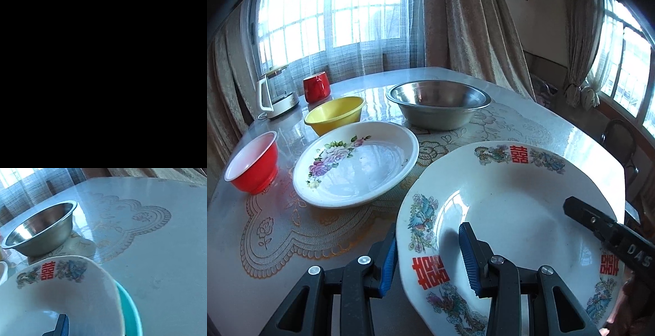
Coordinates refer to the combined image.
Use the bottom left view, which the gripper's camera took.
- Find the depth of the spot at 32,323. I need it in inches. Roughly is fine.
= 6
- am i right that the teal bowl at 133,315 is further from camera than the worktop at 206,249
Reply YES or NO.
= NO
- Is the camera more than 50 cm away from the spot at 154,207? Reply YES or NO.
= NO
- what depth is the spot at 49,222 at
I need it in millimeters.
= 345
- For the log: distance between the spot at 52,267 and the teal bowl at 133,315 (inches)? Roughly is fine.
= 4
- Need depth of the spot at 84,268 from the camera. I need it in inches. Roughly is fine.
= 6
